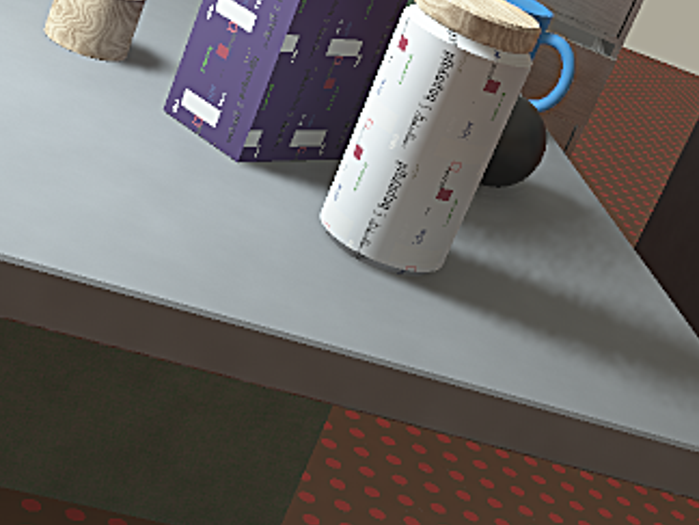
The box seen at (300, 9) sits 804 mm from the camera.
The cylinder seen at (96, 11) appears at a camera distance of 893 mm.
Comparing the spot at pixel (26, 154) with the spot at pixel (516, 106), the nearer to the camera is the spot at pixel (26, 154).
